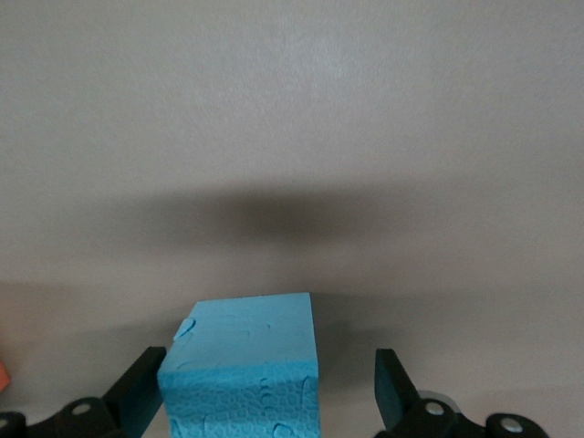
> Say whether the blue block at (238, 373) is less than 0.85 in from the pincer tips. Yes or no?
no
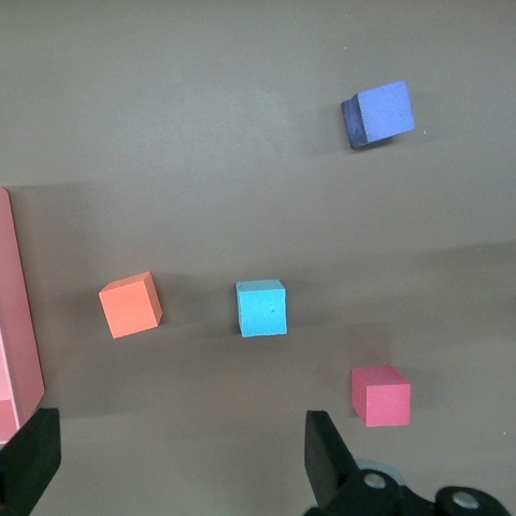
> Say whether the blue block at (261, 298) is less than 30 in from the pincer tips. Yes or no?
yes
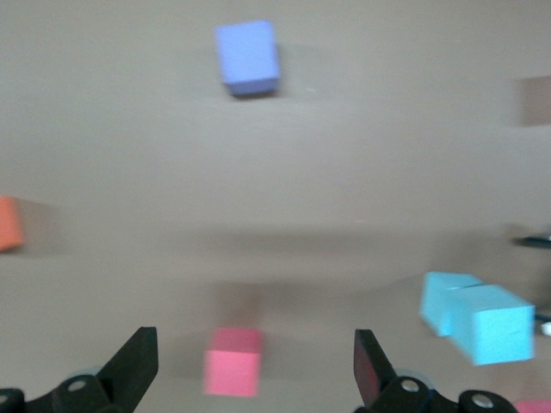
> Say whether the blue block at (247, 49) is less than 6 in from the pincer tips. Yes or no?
no
